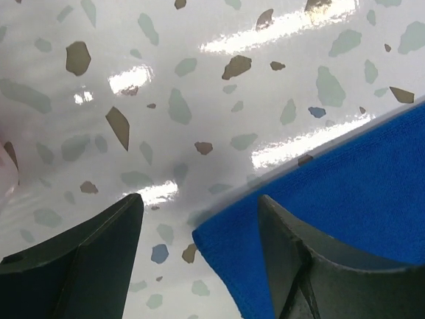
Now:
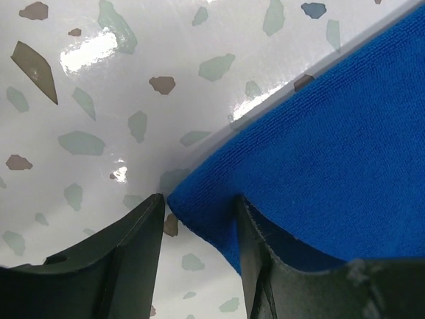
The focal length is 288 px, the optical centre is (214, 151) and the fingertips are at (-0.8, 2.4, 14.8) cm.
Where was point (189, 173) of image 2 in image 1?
[212, 215]
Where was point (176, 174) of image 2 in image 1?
[202, 214]
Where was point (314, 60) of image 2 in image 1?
[314, 145]
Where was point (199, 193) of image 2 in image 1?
[217, 231]
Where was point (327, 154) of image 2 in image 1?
[317, 216]
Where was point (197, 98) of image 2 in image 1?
[226, 160]
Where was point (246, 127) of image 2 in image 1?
[259, 187]
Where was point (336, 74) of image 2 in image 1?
[328, 159]
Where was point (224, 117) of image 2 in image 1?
[244, 177]
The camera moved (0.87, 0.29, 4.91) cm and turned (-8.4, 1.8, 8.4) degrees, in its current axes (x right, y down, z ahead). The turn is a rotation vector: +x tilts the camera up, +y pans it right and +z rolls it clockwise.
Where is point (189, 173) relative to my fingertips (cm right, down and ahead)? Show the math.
In image 1: (212, 215)
Lens distortion: small
Without the rotation = (212, 215) rotated by (8.4, -1.8, -8.4) degrees = (209, 172)
Shift in x = 209 − 189 = 20 px
Pixels from centre = 209 − 214 = -5 px
Depth = (focal length × move right − pixels from centre × move ahead) ÷ shift = (288 × 0.87 − (-5) × 4.91) ÷ 20 = (250.56 − (-24.55)) ÷ 20 = 275.11 ÷ 20 = 13.8 cm
Right of the camera = (x − centre x) × depth ÷ focal length = (189 − 214) × 13.8 ÷ 288 = -1.2 cm
Down from the camera = (y − centre y) × depth ÷ focal length = (173 − 151) × 13.8 ÷ 288 = 1.1 cm
Offset = (right, down, depth) − fingertips = (-1.2, 1.1, 13.8) − (-0.8, 2.4, 14.8) = (-0.4, -1.3, -1.0) cm
Between the fingers? maybe
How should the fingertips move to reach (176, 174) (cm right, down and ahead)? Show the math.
In image 1: (202, 214)
Lens distortion: small
Without the rotation = (202, 214) rotated by (8.4, -1.8, -8.4) degrees = (199, 173)
Shift in x = 199 − 176 = 23 px
Pixels from centre = 199 − 214 = -15 px
Depth = (focal length × move right − pixels from centre × move ahead) ÷ shift = (288 × 0.87 − (-15) × 4.91) ÷ 23 = (250.56 − (-73.65)) ÷ 23 = 324.21 ÷ 23 = 14.1 cm
Right of the camera = (x − centre x) × depth ÷ focal length = (176 − 214) × 14.1 ÷ 288 = -1.9 cm
Down from the camera = (y − centre y) × depth ÷ focal length = (174 − 151) × 14.1 ÷ 288 = 1.1 cm
Offset = (right, down, depth) − fingertips = (-1.9, 1.1, 14.1) − (-0.8, 2.4, 14.8) = (-1.1, -1.3, -0.7) cm
Between the fingers? maybe
